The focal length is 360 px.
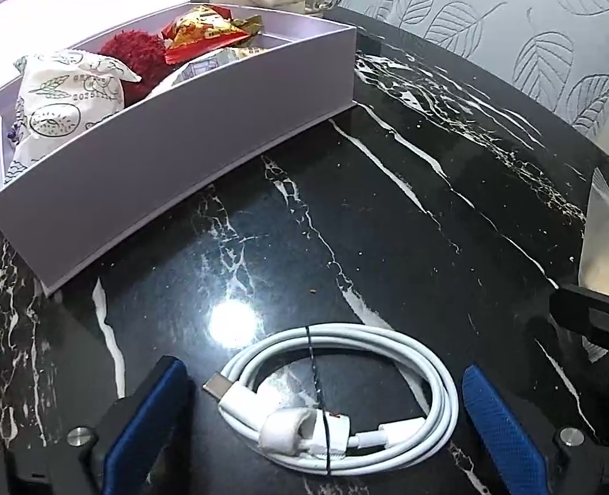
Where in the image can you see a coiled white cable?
(342, 403)

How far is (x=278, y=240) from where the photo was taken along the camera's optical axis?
156mm

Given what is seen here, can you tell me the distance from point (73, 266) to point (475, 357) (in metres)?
0.18

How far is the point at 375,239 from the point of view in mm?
155

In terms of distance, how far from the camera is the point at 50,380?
112 mm

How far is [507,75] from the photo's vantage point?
372mm

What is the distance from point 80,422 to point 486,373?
0.471ft

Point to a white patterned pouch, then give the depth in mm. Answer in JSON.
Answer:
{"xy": [62, 99], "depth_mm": 142}

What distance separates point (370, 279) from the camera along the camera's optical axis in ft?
0.46

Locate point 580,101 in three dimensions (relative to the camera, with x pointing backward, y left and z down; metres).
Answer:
(-0.306, -0.324, -0.178)

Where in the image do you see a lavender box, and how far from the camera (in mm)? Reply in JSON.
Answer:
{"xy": [178, 157], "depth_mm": 160}

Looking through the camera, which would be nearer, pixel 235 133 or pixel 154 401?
pixel 154 401

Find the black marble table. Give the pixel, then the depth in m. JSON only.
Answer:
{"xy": [382, 227], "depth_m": 0.159}

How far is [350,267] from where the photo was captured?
0.15m

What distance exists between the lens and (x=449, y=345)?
12.1 centimetres

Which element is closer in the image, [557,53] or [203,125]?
[203,125]

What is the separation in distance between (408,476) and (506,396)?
0.130 ft

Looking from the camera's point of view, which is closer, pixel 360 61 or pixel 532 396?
pixel 532 396

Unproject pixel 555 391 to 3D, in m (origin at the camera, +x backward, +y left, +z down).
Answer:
(-0.104, -0.095, 0.054)

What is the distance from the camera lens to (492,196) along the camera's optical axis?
173mm

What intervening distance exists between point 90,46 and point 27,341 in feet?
0.89
